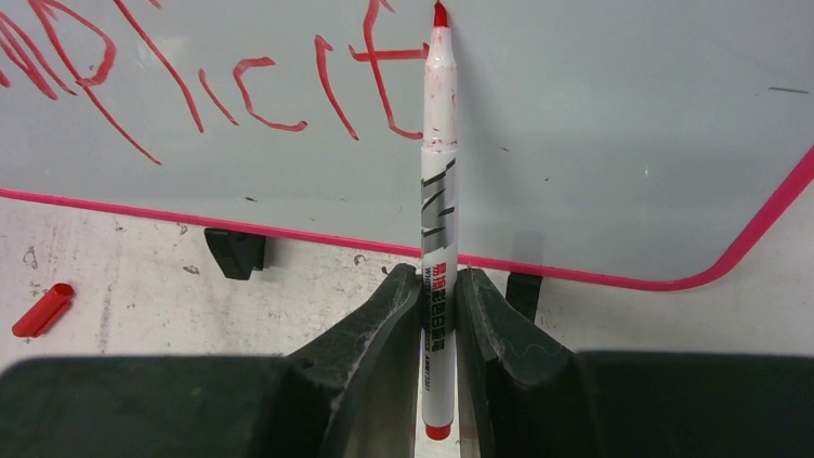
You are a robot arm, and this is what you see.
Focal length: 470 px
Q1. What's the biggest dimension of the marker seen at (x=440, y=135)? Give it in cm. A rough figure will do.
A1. I'd guess 12 cm.

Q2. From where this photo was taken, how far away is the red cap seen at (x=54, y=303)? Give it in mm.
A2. Approximately 276 mm.

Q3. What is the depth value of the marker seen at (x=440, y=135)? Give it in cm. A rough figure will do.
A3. Its depth is about 12 cm.

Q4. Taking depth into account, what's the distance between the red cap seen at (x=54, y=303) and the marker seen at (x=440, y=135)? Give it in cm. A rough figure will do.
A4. ~29 cm

